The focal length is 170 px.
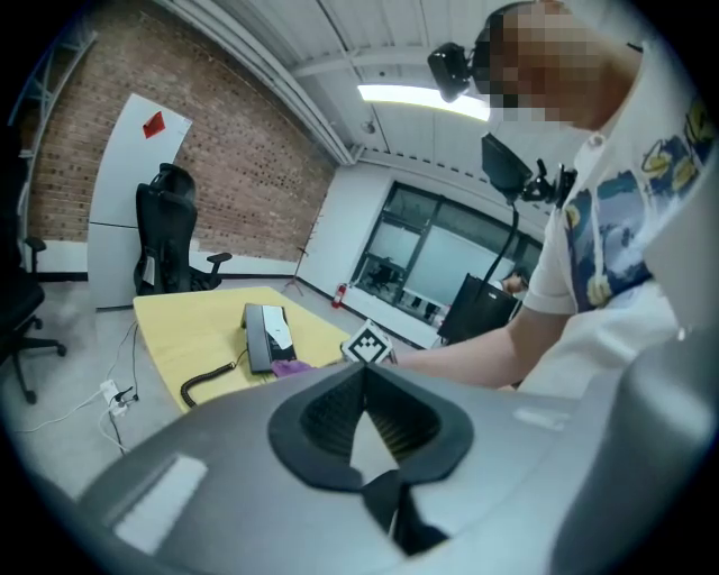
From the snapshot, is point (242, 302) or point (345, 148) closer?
point (242, 302)

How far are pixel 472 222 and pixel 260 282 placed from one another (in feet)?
11.774

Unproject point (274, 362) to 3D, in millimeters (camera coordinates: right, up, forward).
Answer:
(-163, -154, 286)

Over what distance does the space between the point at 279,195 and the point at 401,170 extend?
6.519ft

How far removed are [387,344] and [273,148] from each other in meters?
2.591

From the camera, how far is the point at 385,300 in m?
2.983

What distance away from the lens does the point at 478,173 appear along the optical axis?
1.928m

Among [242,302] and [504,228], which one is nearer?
[242,302]

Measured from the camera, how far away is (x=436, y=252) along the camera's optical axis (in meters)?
2.719

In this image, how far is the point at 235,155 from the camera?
1.377 metres

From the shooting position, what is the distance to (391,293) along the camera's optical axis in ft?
9.689

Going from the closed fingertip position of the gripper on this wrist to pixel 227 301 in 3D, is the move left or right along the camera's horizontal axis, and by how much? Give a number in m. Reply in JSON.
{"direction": "left", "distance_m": 0.484}

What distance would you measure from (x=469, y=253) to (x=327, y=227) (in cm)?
251.5

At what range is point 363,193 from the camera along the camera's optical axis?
9.215 ft

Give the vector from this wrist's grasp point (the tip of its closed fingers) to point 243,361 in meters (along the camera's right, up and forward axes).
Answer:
(-0.280, -0.132, 0.219)

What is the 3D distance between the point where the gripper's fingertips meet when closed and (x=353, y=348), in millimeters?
174

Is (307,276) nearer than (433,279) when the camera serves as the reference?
No

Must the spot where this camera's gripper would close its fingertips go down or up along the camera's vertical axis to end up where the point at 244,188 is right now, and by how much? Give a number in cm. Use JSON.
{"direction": "up", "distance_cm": 119.4}

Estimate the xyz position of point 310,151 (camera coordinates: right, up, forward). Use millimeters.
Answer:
(-773, 2031, 2210)

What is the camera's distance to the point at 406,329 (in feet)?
8.921

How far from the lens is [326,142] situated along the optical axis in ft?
7.047

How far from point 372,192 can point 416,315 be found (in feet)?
7.420

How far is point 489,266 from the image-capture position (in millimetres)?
2426

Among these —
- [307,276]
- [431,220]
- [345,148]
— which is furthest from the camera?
[307,276]

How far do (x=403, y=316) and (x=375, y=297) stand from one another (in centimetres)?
60.8

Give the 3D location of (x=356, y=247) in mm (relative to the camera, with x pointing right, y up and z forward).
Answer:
(-64, 581, 2869)

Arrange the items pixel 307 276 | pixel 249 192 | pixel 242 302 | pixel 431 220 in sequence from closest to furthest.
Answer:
pixel 242 302 → pixel 249 192 → pixel 431 220 → pixel 307 276
